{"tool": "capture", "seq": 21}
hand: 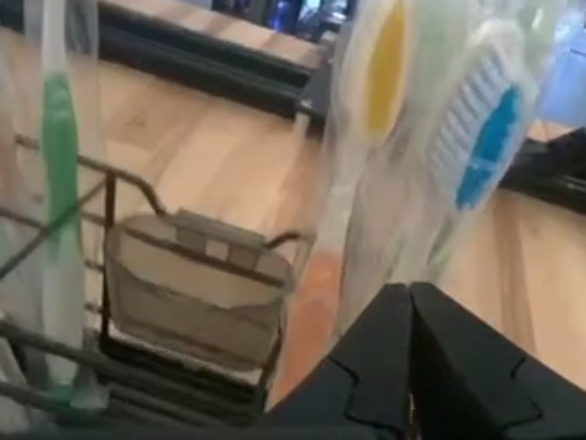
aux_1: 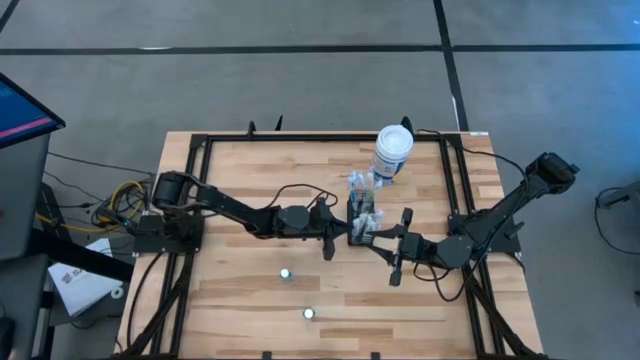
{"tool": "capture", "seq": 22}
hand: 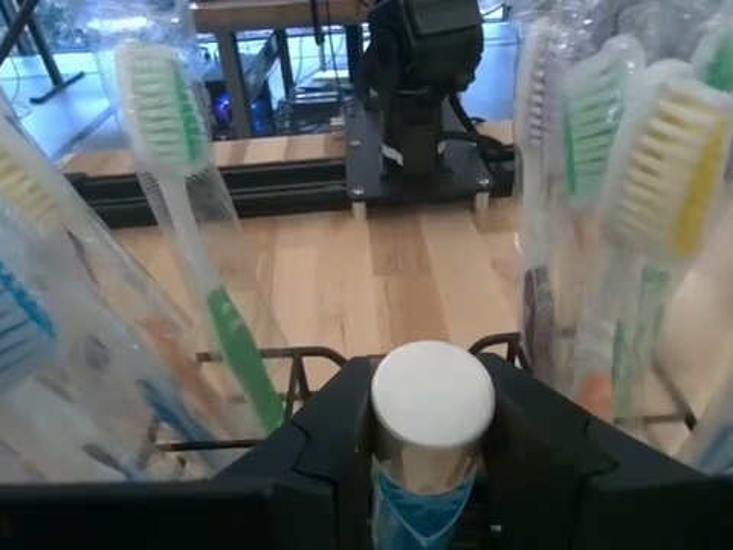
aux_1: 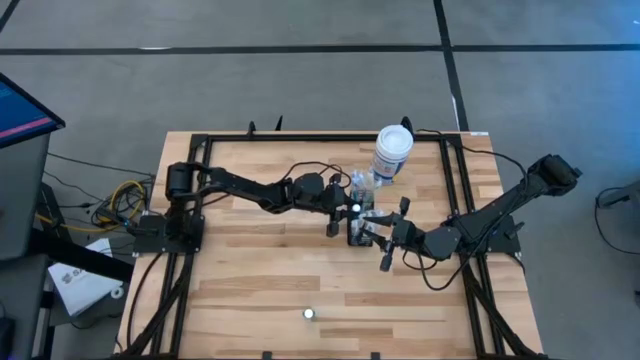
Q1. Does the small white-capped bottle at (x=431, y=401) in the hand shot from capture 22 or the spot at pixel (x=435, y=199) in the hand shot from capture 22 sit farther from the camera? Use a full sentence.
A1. Of the small white-capped bottle at (x=431, y=401) in the hand shot from capture 22 and the spot at pixel (x=435, y=199) in the hand shot from capture 22, the one farther from the camera is the spot at pixel (x=435, y=199) in the hand shot from capture 22.

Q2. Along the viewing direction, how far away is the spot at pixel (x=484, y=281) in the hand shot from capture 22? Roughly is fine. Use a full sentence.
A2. From where the picture was taken, the spot at pixel (x=484, y=281) in the hand shot from capture 22 is about 35 centimetres away.

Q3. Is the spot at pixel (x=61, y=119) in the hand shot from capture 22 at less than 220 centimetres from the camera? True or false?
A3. False.

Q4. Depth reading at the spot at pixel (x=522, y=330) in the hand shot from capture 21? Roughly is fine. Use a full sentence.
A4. The spot at pixel (x=522, y=330) in the hand shot from capture 21 is at a depth of 33 centimetres.

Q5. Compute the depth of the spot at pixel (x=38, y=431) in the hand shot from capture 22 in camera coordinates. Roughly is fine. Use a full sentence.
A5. The image puts the spot at pixel (x=38, y=431) in the hand shot from capture 22 at a depth of 9 centimetres.

